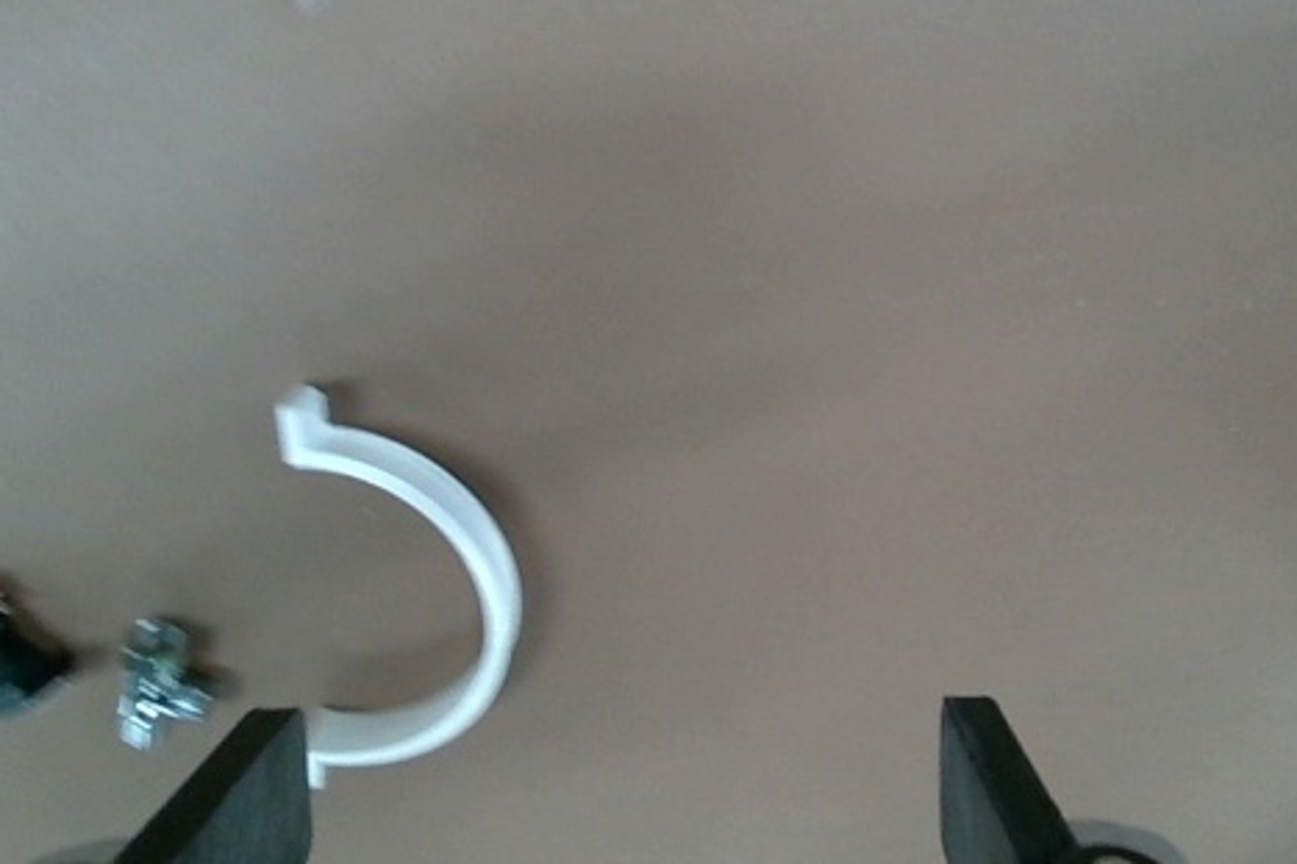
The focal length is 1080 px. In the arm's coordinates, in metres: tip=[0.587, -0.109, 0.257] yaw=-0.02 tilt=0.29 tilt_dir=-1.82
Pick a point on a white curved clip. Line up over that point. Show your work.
White curved clip: at (315, 445)
Going straight down, the gripper lands at: (714, 230)
Offset right in the picture ≈ -0.164 m
Offset up in the picture ≈ -0.086 m
Picture right, in the arm's axes = (cos(yaw), sin(yaw)) = (cos(-0.02), sin(-0.02)) = (1.000, -0.020)
Picture up, in the arm's axes = (-sin(yaw), cos(yaw)) = (0.020, 1.000)
Move = offset right * picture right + offset up * picture up = -0.164 * (1.000, -0.020) + (-0.086) * (0.020, 1.000) = (-0.166, -0.083) m
Target = tip + move = (0.587, -0.109) + (-0.166, -0.083) = (0.421, -0.192) m
Distance to move = sqrt((-0.166)^2 + (-0.083)^2) = 0.186 m
Lined up before the move (within 0.02 m)? 0.186 >= 0.02, so no
